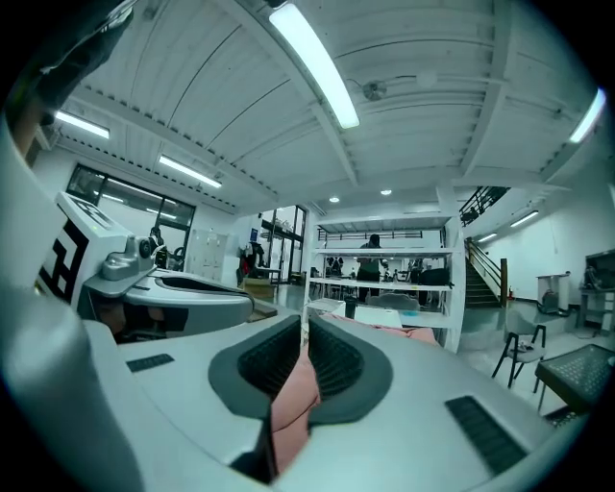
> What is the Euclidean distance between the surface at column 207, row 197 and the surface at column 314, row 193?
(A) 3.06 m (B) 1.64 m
A
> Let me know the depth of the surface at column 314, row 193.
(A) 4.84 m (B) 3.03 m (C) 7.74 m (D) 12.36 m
B
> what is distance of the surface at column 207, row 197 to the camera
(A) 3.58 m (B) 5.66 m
A
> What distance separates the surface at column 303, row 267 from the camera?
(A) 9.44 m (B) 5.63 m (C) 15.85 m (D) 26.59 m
B
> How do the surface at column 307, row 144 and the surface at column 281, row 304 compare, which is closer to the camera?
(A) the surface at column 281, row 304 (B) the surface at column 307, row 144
B
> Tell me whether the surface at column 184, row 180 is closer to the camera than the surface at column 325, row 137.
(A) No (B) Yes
A
